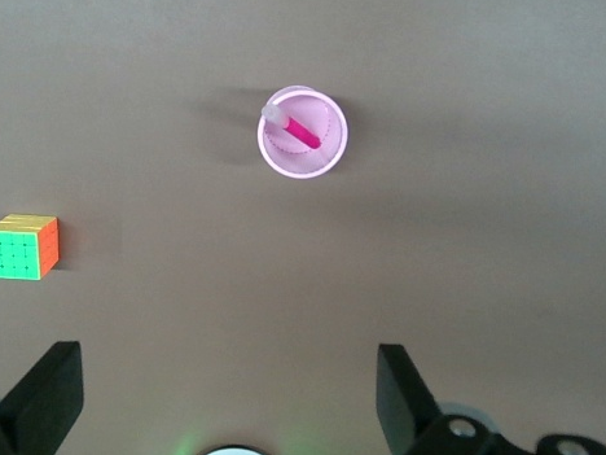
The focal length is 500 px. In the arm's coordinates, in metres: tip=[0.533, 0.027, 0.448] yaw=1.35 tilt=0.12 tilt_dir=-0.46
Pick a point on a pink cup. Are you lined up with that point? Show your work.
Pink cup: pixel (290, 157)
Spot straight below the gripper: (262, 162)
Error right in the image: about 0.033 m
Error up in the image: about 0.009 m
Image right, in the arm's axes = (cos(yaw), sin(yaw)) = (cos(1.35), sin(1.35)) = (0.219, 0.976)
Image up, in the arm's axes = (-sin(yaw), cos(yaw)) = (-0.976, 0.219)
Move = error right * image right + error up * image up = 0.033 * (0.219, 0.976) + 0.009 * (-0.976, 0.219) = (-0.002, 0.034) m
Goal = tip + move = (0.533, 0.027) + (-0.002, 0.034) = (0.531, 0.061) m
Length of the move = sqrt((-0.002)^2 + 0.034^2) = 0.034 m
Lined up (within 0.02 m)? 0.034 >= 0.02, so no
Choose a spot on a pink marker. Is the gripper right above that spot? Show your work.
Pink marker: pixel (273, 114)
Spot straight below the gripper: (262, 162)
Error right in the image: about 0.014 m
Error up in the image: about 0.064 m
Image right, in the arm's axes = (cos(yaw), sin(yaw)) = (cos(1.35), sin(1.35)) = (0.219, 0.976)
Image up, in the arm's axes = (-sin(yaw), cos(yaw)) = (-0.976, 0.219)
Move = error right * image right + error up * image up = 0.014 * (0.219, 0.976) + 0.064 * (-0.976, 0.219) = (-0.059, 0.028) m
Goal = tip + move = (0.533, 0.027) + (-0.059, 0.028) = (0.474, 0.055) m
Length of the move = sqrt((-0.059)^2 + 0.028^2) = 0.065 m
Lined up (within 0.02 m)? 0.065 >= 0.02, so no
